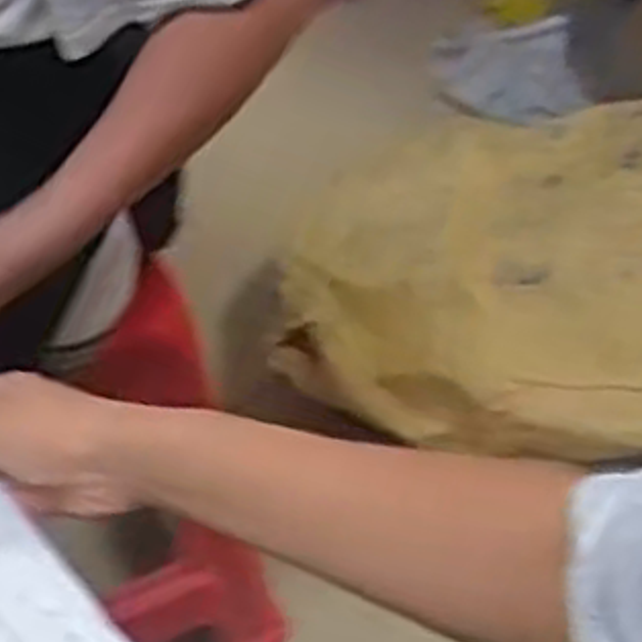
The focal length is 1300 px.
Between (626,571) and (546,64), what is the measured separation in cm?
162.3

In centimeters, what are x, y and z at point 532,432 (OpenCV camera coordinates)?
(25.1, 13.3, 153.6)

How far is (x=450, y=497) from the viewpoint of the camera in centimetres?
54.2

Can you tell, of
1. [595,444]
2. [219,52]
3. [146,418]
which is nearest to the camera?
[146,418]

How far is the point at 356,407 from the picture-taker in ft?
5.13

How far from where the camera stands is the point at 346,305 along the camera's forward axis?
163.7cm

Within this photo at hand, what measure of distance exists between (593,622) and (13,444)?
0.28 metres

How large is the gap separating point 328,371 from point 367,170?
12.26 inches

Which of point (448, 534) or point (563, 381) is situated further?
point (563, 381)

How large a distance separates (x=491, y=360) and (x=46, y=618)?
101.4cm

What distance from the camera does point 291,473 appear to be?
22.41 inches

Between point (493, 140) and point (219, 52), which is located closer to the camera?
point (219, 52)

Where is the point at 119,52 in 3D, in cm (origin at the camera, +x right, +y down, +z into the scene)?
(-11.9, -15.7, 78.6)

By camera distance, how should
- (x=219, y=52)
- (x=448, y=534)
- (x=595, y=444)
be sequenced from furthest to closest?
(x=595, y=444), (x=219, y=52), (x=448, y=534)

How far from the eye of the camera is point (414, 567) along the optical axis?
552mm

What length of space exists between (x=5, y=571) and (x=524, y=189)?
1.15m

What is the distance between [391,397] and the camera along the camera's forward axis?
155.9 centimetres

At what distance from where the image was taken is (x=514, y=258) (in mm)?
1585

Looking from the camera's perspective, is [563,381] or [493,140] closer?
[563,381]

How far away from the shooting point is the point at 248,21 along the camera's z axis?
2.617ft

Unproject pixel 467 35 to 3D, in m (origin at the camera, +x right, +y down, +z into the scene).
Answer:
(0.244, -0.472, 2.235)

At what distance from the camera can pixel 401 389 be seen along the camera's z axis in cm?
155.6

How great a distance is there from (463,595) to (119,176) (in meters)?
0.38
